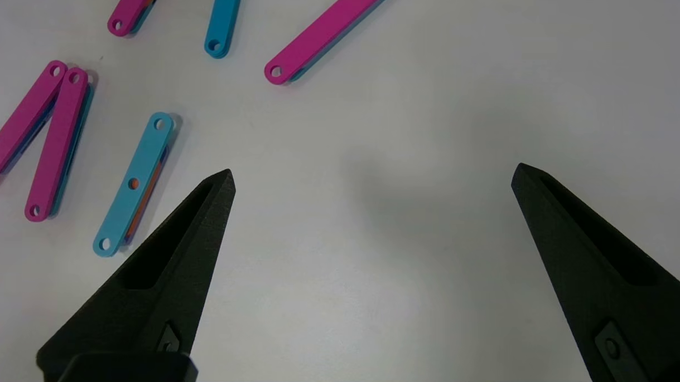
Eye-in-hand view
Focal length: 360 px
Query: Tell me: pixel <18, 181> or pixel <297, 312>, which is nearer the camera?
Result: pixel <297, 312>
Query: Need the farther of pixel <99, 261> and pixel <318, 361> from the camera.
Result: pixel <99, 261>
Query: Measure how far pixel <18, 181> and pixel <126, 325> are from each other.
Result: 335 millimeters
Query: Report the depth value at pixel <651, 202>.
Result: 232 millimeters
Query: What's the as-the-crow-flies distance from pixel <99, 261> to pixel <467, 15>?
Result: 342 millimeters
